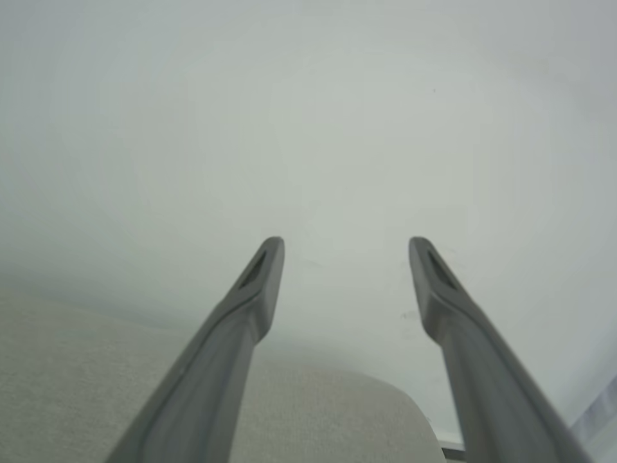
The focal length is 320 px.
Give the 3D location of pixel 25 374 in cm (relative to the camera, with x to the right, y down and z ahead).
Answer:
(-26.2, 13.3, 30.4)

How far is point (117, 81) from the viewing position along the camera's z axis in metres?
0.445

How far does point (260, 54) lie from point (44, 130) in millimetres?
334

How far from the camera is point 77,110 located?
0.461 metres

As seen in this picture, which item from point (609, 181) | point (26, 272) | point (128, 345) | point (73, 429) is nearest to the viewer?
point (73, 429)

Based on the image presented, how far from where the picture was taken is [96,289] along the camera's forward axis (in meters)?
0.566

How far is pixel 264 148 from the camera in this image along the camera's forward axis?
0.465 meters

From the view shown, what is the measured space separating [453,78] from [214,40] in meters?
0.328

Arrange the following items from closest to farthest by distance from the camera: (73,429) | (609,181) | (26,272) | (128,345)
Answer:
(73,429)
(128,345)
(609,181)
(26,272)

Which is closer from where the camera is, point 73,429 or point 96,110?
point 73,429

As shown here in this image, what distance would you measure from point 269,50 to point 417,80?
0.206 meters

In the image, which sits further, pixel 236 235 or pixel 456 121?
pixel 236 235

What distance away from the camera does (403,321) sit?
564 millimetres

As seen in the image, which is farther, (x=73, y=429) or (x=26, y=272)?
(x=26, y=272)

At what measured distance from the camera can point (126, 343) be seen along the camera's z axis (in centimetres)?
37.7

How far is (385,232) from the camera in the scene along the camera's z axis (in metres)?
0.503

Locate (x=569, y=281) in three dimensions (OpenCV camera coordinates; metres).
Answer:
(0.475, 0.093, 0.516)

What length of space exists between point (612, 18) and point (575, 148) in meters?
0.180

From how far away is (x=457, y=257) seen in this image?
0.511 m

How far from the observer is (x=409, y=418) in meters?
0.393

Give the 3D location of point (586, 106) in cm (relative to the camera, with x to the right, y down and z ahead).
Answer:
(41.4, -18.7, 41.1)

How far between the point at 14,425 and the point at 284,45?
18.84 inches

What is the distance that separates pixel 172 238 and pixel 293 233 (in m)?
0.194
